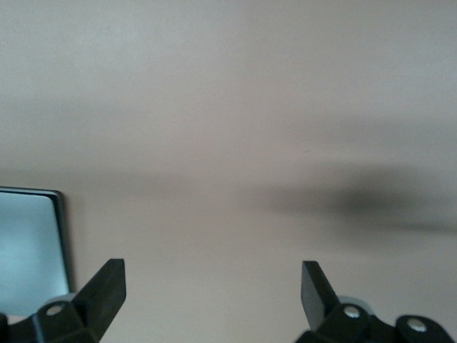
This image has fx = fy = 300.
the laptop at x=24, y=242 L-R distance from jaws (cm; count left as positive) = +29.2
axial distance tip to the laptop at x=24, y=242 (cm) = 26.0
